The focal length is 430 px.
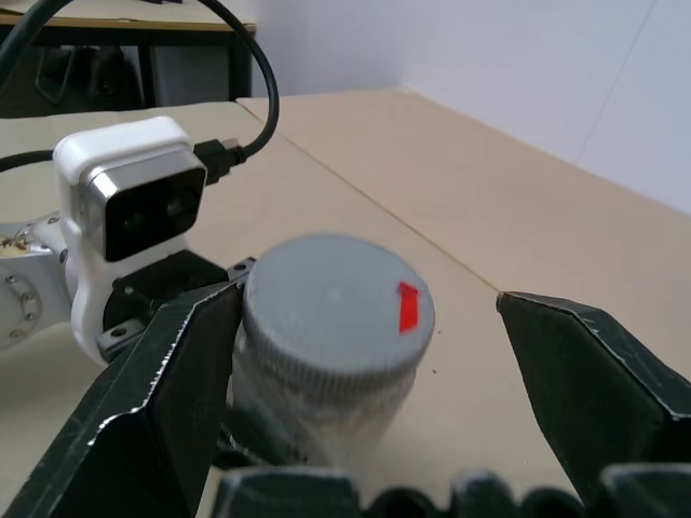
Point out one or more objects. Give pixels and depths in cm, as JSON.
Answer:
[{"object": "grey lid", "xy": [336, 307], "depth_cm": 9.8}]

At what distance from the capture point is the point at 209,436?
0.247 feet

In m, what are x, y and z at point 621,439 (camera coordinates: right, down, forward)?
(0.042, 0.027, 0.064)

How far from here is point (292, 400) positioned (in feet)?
0.316

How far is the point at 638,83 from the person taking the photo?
58.6cm

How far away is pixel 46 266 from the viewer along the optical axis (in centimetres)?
19.5

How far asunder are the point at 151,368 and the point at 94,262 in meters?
0.103

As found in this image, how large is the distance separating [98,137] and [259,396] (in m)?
0.095

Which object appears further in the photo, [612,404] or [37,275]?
[37,275]

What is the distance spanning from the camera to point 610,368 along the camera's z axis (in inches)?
2.56

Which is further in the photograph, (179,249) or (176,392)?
(179,249)

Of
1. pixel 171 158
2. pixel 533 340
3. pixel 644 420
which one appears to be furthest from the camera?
pixel 171 158

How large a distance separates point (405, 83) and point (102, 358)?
88.0 centimetres

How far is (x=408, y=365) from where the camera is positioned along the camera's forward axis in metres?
0.093

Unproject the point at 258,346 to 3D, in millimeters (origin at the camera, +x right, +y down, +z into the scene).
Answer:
(-18, 19, 93)

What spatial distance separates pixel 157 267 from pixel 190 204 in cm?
2.9

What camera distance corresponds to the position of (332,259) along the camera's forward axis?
0.108 meters

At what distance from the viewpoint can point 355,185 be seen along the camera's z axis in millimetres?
490
